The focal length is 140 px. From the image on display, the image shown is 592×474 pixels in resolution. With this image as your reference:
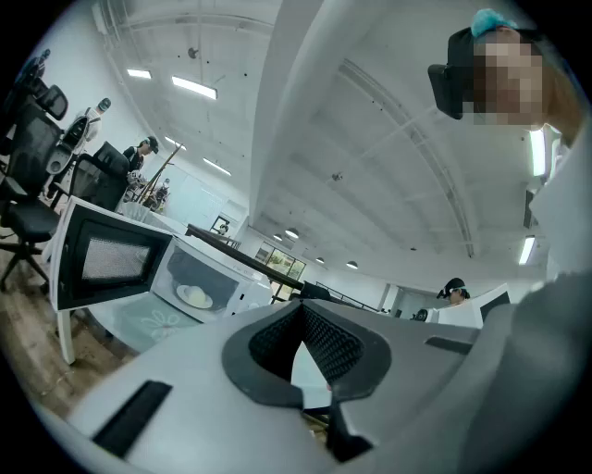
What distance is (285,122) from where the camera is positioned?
4.286 feet

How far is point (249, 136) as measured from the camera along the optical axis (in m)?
3.10

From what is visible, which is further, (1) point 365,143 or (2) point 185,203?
(2) point 185,203

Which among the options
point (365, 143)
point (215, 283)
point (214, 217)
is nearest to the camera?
point (215, 283)

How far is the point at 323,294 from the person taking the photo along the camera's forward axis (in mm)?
1238

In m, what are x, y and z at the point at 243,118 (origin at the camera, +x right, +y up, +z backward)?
(-1.247, 2.746, -2.601)

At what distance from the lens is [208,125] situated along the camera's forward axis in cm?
298.7

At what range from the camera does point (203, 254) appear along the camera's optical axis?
438 millimetres

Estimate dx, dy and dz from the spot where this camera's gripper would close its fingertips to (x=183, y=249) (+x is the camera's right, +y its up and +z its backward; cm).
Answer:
(-41.3, 0.4, -30.9)

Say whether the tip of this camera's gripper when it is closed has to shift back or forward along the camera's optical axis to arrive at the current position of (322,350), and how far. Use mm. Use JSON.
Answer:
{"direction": "back", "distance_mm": 24}

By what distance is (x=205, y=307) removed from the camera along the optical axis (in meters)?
0.46

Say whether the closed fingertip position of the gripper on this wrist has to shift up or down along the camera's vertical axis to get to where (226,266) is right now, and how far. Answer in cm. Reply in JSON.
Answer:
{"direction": "down", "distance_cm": 5.5}

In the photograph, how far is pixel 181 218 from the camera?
3824 millimetres

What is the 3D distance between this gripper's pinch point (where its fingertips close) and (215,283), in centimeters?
74.1

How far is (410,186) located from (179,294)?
3646mm

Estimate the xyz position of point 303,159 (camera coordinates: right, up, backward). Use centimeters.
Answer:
(16.8, 184.0, -313.3)

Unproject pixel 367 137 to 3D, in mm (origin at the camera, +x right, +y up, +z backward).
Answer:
(1240, 1724, -2000)

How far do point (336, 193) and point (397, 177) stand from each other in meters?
1.62

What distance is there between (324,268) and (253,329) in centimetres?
652.9

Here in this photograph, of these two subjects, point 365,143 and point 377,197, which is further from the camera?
point 377,197

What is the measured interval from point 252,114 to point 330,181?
2.47m

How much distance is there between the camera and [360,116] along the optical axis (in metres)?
1.72

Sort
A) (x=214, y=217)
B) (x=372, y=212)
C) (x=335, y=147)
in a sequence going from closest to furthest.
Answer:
(x=335, y=147)
(x=372, y=212)
(x=214, y=217)

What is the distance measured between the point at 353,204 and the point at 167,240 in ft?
13.06

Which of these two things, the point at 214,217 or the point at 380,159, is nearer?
the point at 380,159

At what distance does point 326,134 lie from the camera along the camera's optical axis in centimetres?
231.3

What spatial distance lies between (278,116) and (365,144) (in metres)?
1.89
